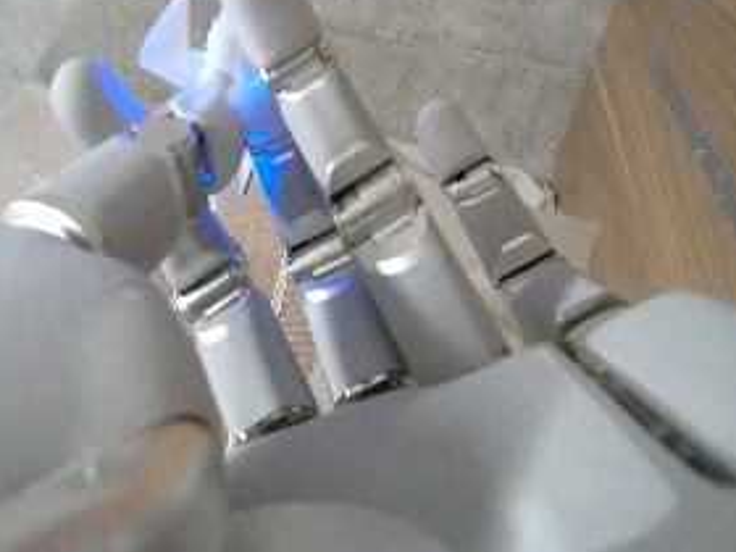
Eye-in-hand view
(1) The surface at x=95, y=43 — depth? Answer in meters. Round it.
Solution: 0.89 meters.
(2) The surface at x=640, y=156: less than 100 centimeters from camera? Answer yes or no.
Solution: Yes.
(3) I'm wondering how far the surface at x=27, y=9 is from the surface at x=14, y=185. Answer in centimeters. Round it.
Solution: 34 centimeters.
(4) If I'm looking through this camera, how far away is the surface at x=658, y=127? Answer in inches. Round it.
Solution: 21 inches.
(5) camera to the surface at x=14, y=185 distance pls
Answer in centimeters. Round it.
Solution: 71 centimeters.
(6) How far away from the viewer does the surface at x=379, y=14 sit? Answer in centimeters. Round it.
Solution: 81 centimeters.
